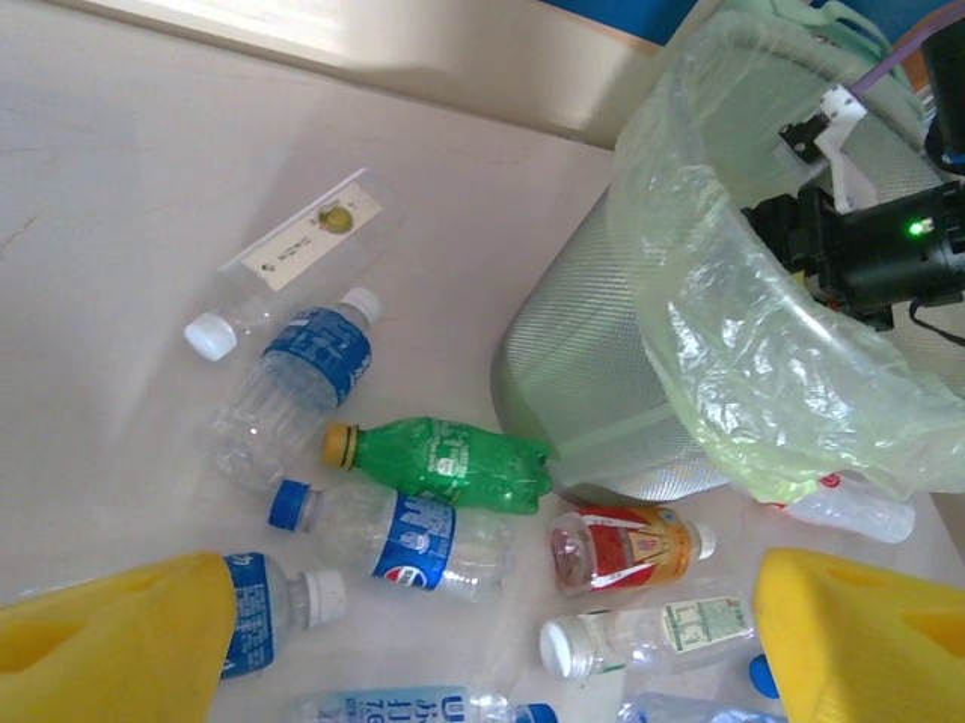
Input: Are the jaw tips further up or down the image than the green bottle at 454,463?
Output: Down.
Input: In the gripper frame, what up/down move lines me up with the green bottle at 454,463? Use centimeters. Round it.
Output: 16 centimeters down.
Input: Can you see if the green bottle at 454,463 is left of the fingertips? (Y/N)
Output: Y.
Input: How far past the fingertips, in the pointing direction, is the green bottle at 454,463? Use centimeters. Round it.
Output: ~26 centimeters.
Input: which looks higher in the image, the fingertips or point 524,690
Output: The fingertips.
